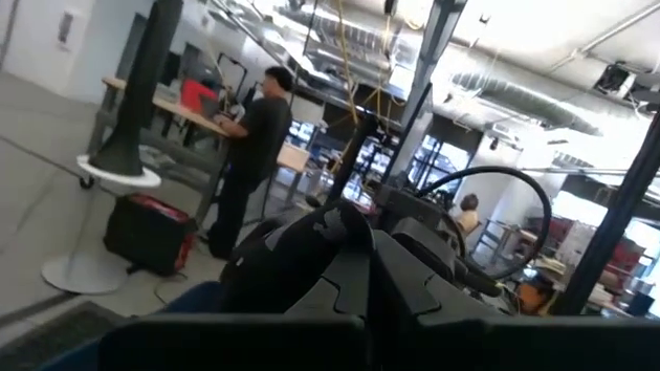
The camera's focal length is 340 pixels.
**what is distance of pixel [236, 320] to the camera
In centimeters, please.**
Around 3.5 centimeters.

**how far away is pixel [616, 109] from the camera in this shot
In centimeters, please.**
403.6 centimeters from the camera.

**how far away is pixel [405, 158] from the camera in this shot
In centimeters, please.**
The depth is 122.5 centimeters.

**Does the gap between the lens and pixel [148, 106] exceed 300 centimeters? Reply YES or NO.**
NO

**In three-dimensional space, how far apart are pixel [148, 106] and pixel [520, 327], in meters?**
roughly 2.061 meters

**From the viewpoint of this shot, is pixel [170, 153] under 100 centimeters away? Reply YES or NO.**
NO

